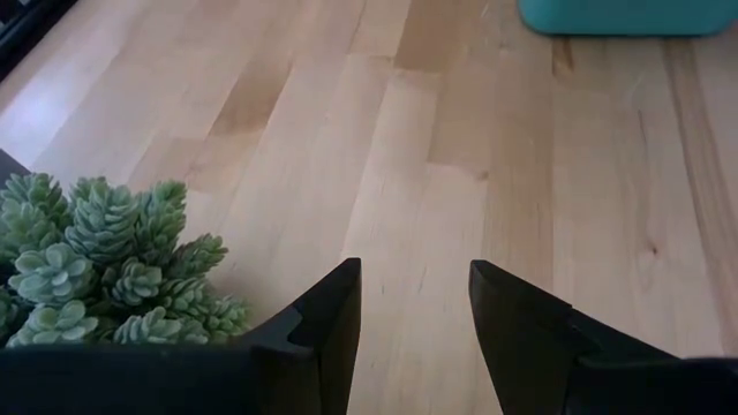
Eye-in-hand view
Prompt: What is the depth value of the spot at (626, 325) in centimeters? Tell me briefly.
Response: Maybe 22.6 cm.

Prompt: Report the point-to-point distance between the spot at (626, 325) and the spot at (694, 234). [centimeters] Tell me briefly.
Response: I get 8.6 cm.

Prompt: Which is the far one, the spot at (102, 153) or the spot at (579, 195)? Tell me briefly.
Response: My answer is the spot at (102, 153).

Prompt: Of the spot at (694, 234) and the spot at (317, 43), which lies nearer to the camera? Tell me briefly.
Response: That would be the spot at (694, 234).

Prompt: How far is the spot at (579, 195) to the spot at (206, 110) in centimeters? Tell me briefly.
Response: I get 31.6 cm.

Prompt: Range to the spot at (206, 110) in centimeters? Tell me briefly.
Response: Roughly 33.5 cm from the viewpoint.

